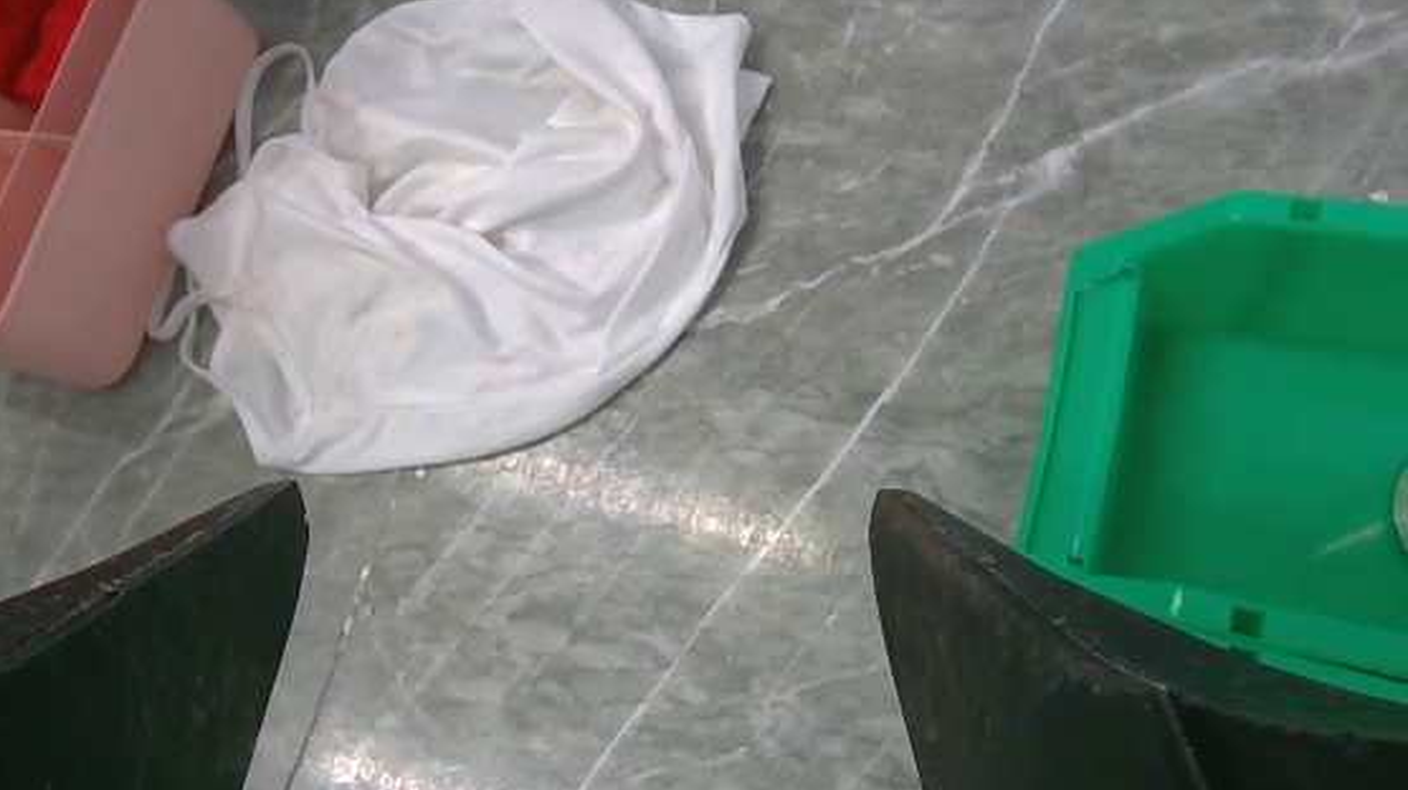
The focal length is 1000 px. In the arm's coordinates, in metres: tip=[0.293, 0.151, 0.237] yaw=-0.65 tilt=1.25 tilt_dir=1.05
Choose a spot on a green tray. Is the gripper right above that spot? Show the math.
Green tray: at (1224, 424)
Going straight down, the gripper lands at: (846, 651)
Error right in the picture ≈ 0.128 m
Error up in the picture ≈ 0.067 m
Picture right, in the arm's axes = (cos(yaw), sin(yaw)) = (cos(-0.65), sin(-0.65)) = (0.796, -0.605)
Picture up, in the arm's axes = (-sin(yaw), cos(yaw)) = (0.605, 0.796)
Move = error right × picture right + error up × picture up = 0.128 × (0.796, -0.605) + 0.067 × (0.605, 0.796) = (0.142, -0.024) m
Target = tip + move = (0.293, 0.151) + (0.142, -0.024) = (0.435, 0.127) m
Distance to move = √(0.142² + (-0.024)²) = 0.144 m
Lined up (within 0.02 m)? 0.144 ≥ 0.02, so no
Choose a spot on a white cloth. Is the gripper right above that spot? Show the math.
White cloth: at (500, 216)
Going straight down, the gripper lands at: (846, 651)
Error right in the picture ≈ -0.129 m
Error up in the picture ≈ 0.182 m
Picture right, in the arm's axes = (cos(yaw), sin(yaw)) = (cos(-0.65), sin(-0.65)) = (0.796, -0.605)
Picture up, in the arm's axes = (-sin(yaw), cos(yaw)) = (0.605, 0.796)
Move = error right × picture right + error up × picture up = -0.129 × (0.796, -0.605) + 0.182 × (0.605, 0.796) = (0.007, 0.223) m
Target = tip + move = (0.293, 0.151) + (0.007, 0.223) = (0.300, 0.374) m
Distance to move = √(0.007² + 0.223²) = 0.223 m
Lined up (within 0.02 m)? 0.223 ≥ 0.02, so no
